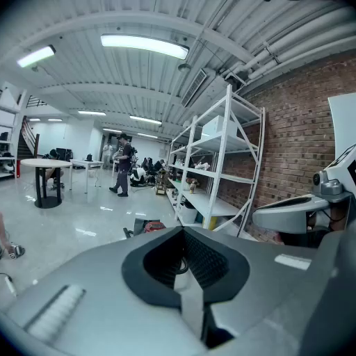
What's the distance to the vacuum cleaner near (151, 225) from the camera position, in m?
0.90m
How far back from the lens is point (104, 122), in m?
4.62m
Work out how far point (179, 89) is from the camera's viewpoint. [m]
2.13m
